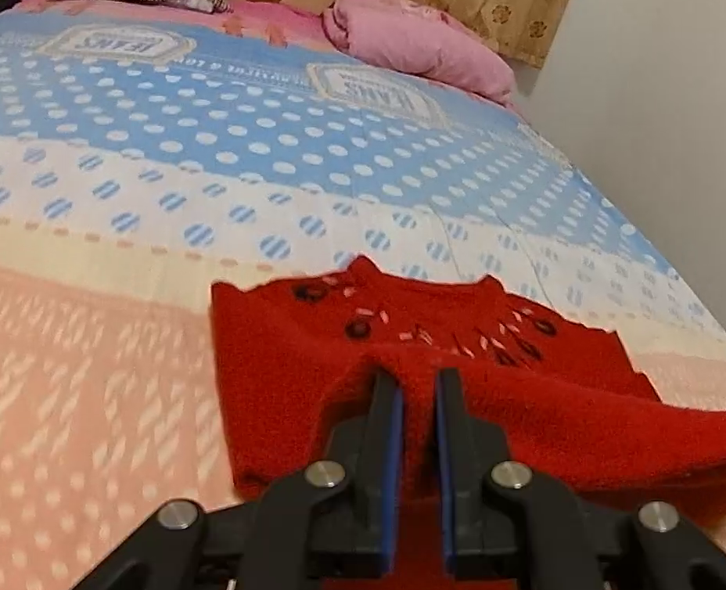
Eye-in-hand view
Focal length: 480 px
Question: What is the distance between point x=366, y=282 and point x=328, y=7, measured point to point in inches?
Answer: 57.8 in

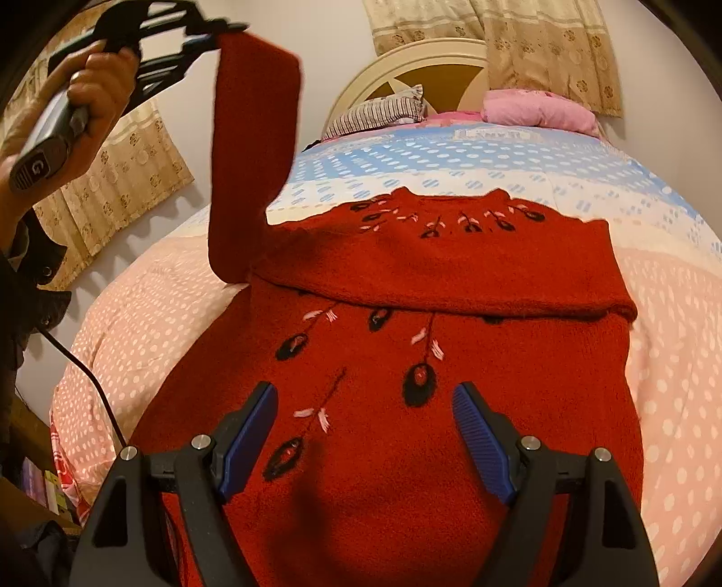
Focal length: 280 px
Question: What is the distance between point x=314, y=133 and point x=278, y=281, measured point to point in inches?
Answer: 82.9 in

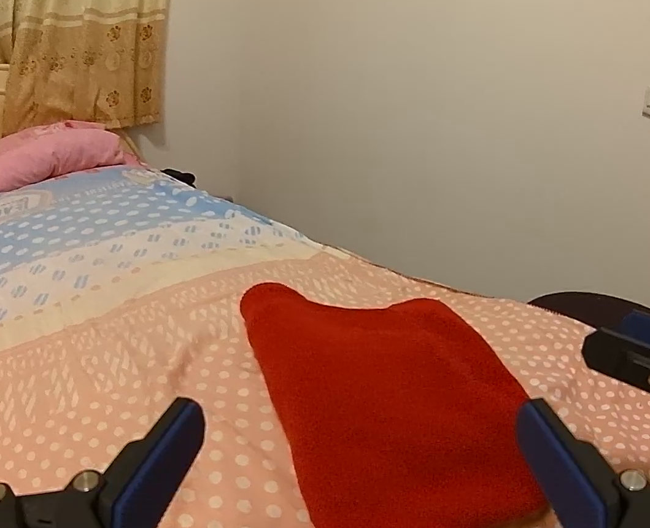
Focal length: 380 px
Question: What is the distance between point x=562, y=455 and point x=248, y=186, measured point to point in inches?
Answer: 86.4 in

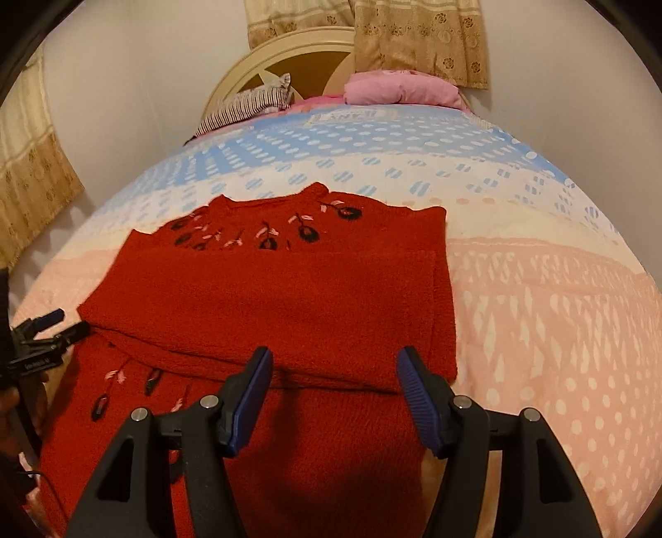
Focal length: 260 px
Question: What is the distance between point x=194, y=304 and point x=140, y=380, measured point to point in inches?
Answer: 3.0 in

